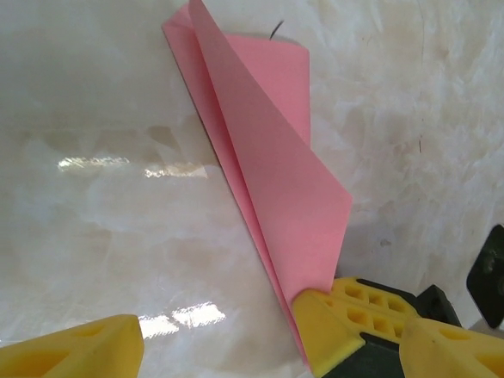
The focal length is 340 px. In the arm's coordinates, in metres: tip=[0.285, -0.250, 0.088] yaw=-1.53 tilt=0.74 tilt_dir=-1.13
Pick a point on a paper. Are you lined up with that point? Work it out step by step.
Paper: pixel (247, 83)
Spot straight below the gripper: (165, 262)
Error right in the image ≈ 0.035 m
Error up in the image ≈ 0.078 m
Image right, in the arm's axes = (cos(yaw), sin(yaw)) = (cos(-1.53), sin(-1.53)) = (0.041, -0.999)
Image up, in the arm's axes = (-sin(yaw), cos(yaw)) = (0.999, 0.041)
Move = error right × image right + error up × image up = 0.035 × (0.041, -0.999) + 0.078 × (0.999, 0.041) = (0.079, -0.032) m
Goal = tip + move = (0.285, -0.250) + (0.079, -0.032) = (0.364, -0.282) m
Distance to move = √(0.079² + (-0.032)²) = 0.085 m
Lined up (within 0.02 m)? 0.085 ≥ 0.02, so no
